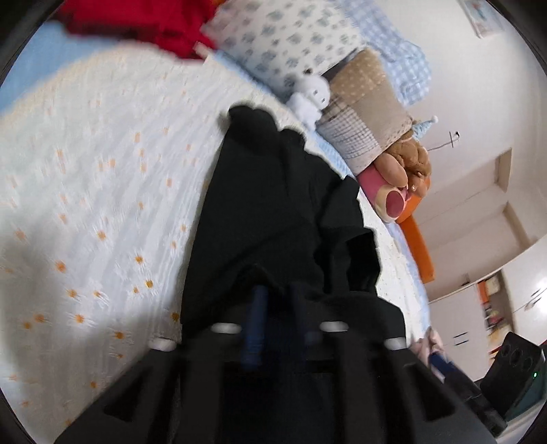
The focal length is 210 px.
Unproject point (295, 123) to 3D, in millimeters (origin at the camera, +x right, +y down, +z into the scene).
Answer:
(49, -277, 466)

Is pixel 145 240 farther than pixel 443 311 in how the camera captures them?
No

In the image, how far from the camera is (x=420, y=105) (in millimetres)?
871

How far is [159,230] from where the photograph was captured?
0.135m

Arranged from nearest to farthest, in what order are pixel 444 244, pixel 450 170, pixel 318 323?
1. pixel 318 323
2. pixel 450 170
3. pixel 444 244

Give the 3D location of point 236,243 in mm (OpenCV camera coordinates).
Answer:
(-28, 6, 148)

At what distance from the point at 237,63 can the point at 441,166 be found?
5.507 ft

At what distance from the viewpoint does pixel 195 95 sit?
22.6 cm

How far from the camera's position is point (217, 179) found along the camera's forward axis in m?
0.185

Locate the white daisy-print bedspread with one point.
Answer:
(95,191)

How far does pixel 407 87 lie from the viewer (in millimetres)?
690

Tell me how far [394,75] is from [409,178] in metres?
0.503

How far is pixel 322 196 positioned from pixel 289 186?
0.335 ft

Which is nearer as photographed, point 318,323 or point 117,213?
point 318,323

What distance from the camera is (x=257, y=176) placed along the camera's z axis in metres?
0.205

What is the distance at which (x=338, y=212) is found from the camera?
0.303 meters

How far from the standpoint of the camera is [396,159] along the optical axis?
0.733 m

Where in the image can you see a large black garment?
[280, 212]

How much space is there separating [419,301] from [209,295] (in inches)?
39.36
